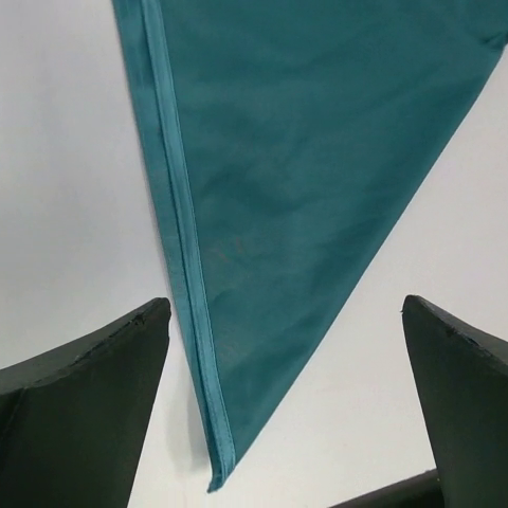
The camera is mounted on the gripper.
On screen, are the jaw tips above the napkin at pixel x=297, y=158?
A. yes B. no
B. no

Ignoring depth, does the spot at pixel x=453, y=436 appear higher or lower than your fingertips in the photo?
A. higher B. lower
B. lower

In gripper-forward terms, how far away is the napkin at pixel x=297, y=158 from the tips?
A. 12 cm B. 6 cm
A. 12 cm

